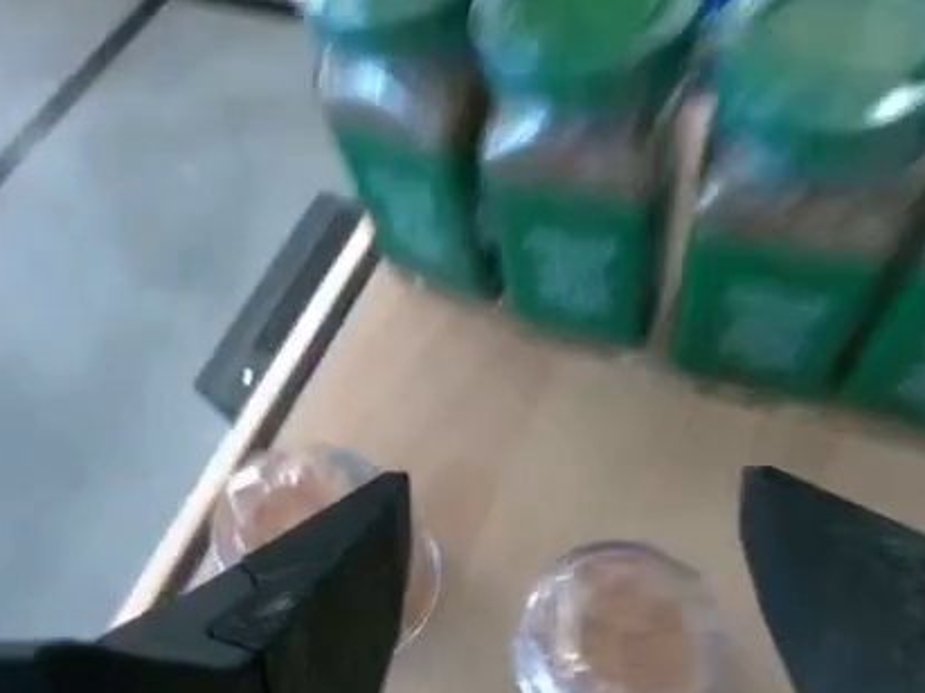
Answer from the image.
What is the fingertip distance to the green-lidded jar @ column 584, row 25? about 84mm
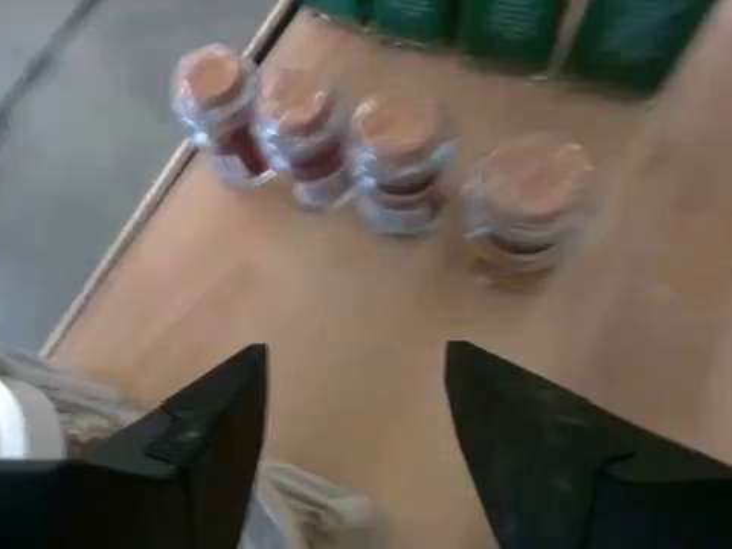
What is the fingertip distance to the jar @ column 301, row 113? about 113mm
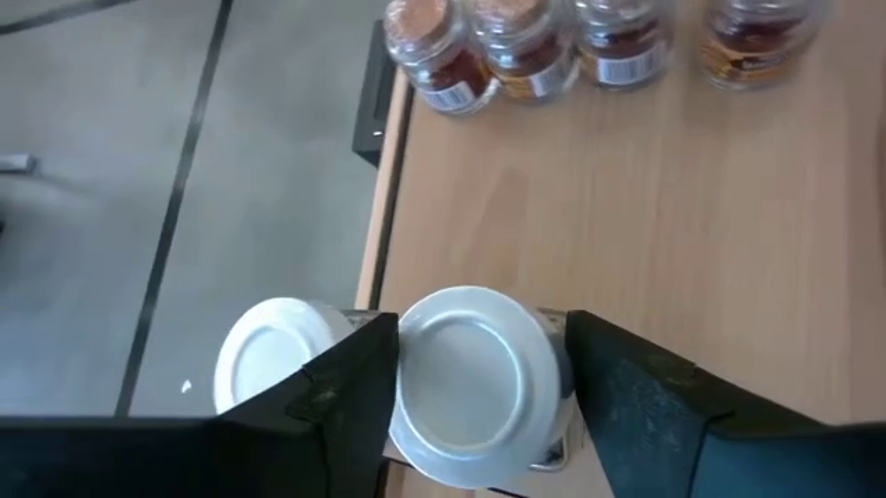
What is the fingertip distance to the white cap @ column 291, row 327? about 54mm
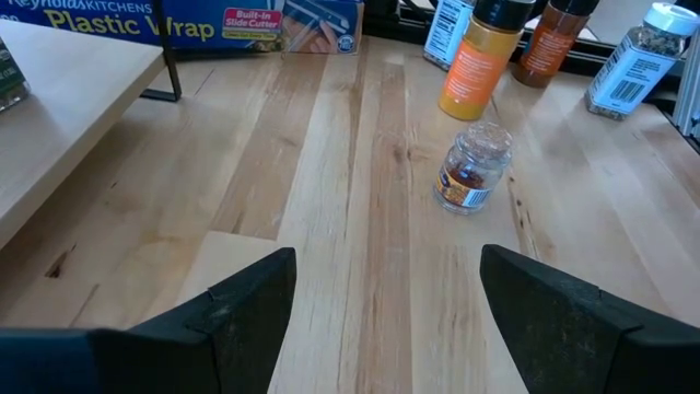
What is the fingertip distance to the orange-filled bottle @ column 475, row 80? about 267mm
